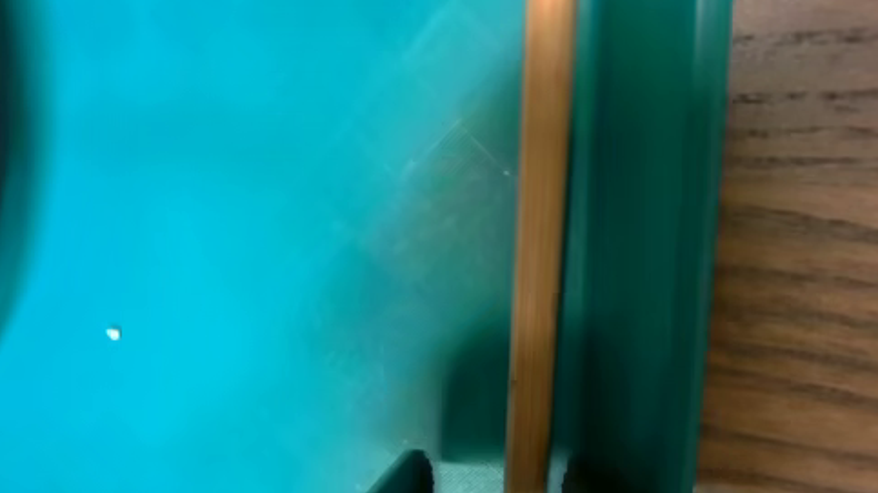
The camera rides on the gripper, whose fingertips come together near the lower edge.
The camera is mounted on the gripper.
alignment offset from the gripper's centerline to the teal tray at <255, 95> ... 4cm to the left and 6cm up
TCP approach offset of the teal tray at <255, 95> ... 3cm
